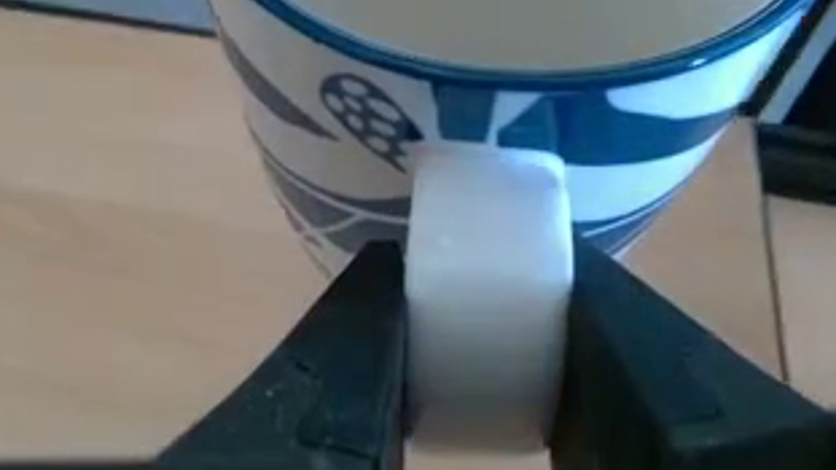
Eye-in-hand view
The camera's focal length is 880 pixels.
In the real world, how wide is the handle, in millimetres? Answer in JSON.
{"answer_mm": 16}
Measure the handle for me, longest side. (Unit: millimetres) Answer in JSON.
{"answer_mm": 32}
What's the depth of the handle in this frame, in millimetres? Answer in JSON.
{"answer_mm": 90}
